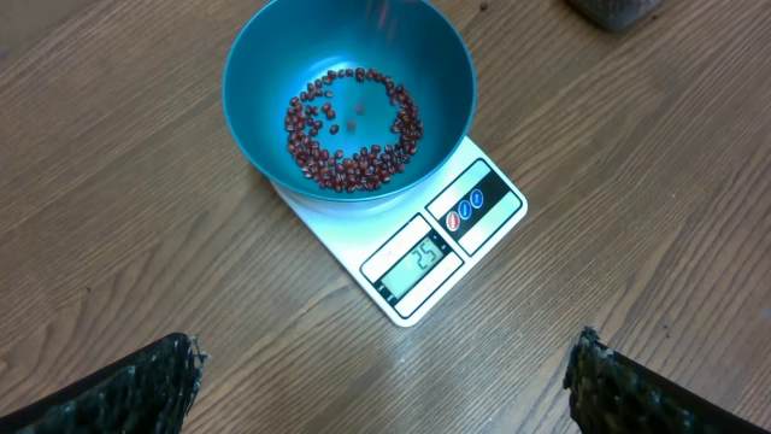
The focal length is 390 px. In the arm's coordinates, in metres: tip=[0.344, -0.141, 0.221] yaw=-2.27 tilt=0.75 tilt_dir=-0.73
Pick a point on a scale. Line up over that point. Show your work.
Scale: at (407, 240)
Spot straight below the gripper: (377, 342)
Gap right in the image ~ 0.024 m
Gap up in the image ~ 0.077 m
Image right, in the arm's axes = (cos(yaw), sin(yaw)) = (cos(-2.27), sin(-2.27)) = (-0.644, -0.765)
Image up, in the arm's axes = (-sin(yaw), cos(yaw)) = (0.765, -0.644)
Move = gap right * image right + gap up * image up = 0.024 * (-0.644, -0.765) + 0.077 * (0.765, -0.644) = (0.043, -0.068) m
Target = tip + move = (0.344, -0.141) + (0.043, -0.068) = (0.387, -0.209) m
Distance to move = sqrt(0.043**2 + (-0.068)**2) = 0.080 m
Lined up already (within 0.02 m)? 0.080 >= 0.02, so no
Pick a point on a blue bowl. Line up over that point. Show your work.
Blue bowl: at (304, 37)
Spot straight below the gripper: (377, 342)
Gap right in the image ~ -0.060 m
Gap up in the image ~ 0.225 m
Image right, in the arm's axes = (cos(yaw), sin(yaw)) = (cos(-2.27), sin(-2.27)) = (-0.644, -0.765)
Image up, in the arm's axes = (-sin(yaw), cos(yaw)) = (0.765, -0.644)
Move = gap right * image right + gap up * image up = -0.060 * (-0.644, -0.765) + 0.225 * (0.765, -0.644) = (0.211, -0.099) m
Target = tip + move = (0.344, -0.141) + (0.211, -0.099) = (0.555, -0.240) m
Distance to move = sqrt(0.211**2 + (-0.099)**2) = 0.233 m
Lined up already (within 0.02 m)? 0.233 >= 0.02, so no
